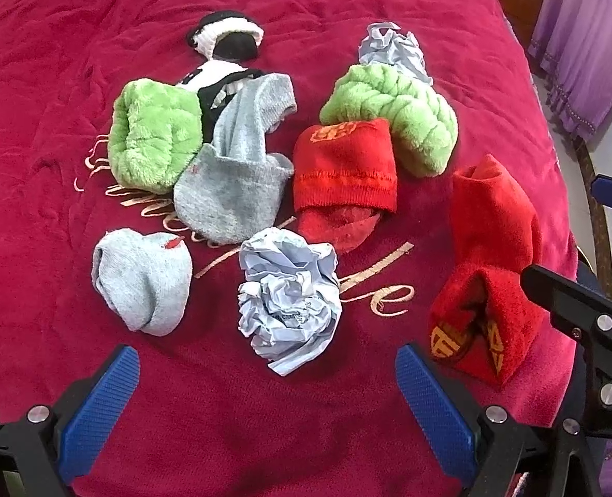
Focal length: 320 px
Give me the depth of the crumpled paper ball near (289, 298). [inches]
Answer:
5.7in from the camera.
Could you estimate how far the spot at (144, 28) is from the camera in inches?
Answer:
14.3in from the camera.
Can you measure the spot at (45, 110) to the crumpled paper ball near (289, 298) in inches?
Answer:
Roughly 16.9in in a straight line.
So which is further, the spot at (477, 47) or the spot at (132, 362)?
Answer:
The spot at (477, 47) is the farther one.
What's the camera depth reading for the spot at (328, 466) in inches?
Answer:
Looks like 5.4in.
From the camera, how far is the spot at (188, 389) in inches?
Answer:
6.2in from the camera.
How big is the depth gap between the spot at (45, 110) and the spot at (117, 227) in inches?
Answer:
The spot at (45, 110) is farther by 3.4in.
